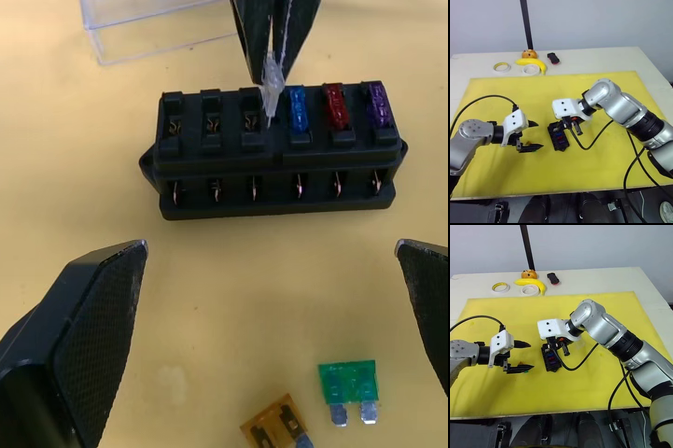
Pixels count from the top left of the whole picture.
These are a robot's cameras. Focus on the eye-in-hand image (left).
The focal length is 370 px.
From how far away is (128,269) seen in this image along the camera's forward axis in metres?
0.089

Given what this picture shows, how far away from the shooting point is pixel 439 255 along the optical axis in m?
0.081

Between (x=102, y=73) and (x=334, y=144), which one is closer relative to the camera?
(x=334, y=144)

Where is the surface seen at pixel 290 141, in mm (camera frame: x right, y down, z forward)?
(24, -30, 132)

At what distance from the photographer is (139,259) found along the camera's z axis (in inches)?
3.84

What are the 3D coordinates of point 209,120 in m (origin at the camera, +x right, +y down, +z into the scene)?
(-0.006, -0.041, 0.143)

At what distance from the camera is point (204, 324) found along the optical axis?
13.5 centimetres

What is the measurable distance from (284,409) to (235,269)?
0.174 feet

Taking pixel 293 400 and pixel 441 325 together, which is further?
pixel 293 400

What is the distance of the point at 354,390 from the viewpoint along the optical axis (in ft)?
0.381

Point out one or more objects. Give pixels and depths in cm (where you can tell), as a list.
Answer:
- yellow fuse (273, 433): 11.5 cm
- green fuse (346, 386): 11.7 cm
- clear cover (154, 25)
- black fuse box (276, 177): 13.8 cm

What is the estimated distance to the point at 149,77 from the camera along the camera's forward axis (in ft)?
0.653

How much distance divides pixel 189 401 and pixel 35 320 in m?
0.077

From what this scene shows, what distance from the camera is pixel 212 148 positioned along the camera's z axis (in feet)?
0.437

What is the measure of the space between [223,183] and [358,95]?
0.065 meters

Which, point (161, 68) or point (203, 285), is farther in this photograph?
point (161, 68)

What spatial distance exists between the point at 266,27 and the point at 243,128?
0.041 metres

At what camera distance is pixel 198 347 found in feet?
0.431
